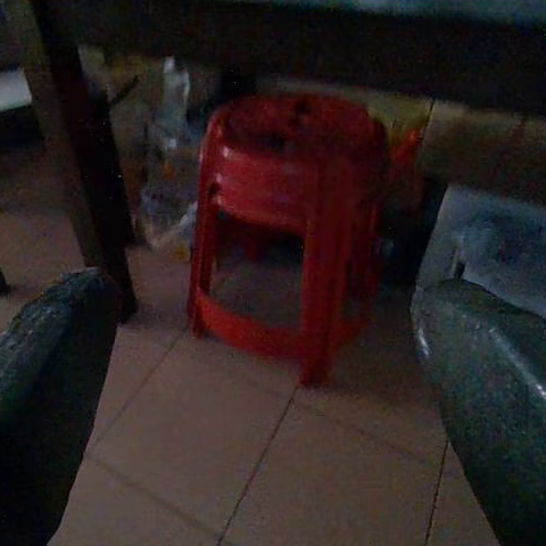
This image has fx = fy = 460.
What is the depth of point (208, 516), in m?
0.74
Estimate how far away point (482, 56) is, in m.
0.38
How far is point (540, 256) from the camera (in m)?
0.76
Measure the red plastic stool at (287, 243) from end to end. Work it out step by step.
Real size ~ 46.9 cm
Edges: (279, 356), (299, 96)
Size in pixels = sqrt((299 - 279)**2 + (356 - 96)**2) = 261 px
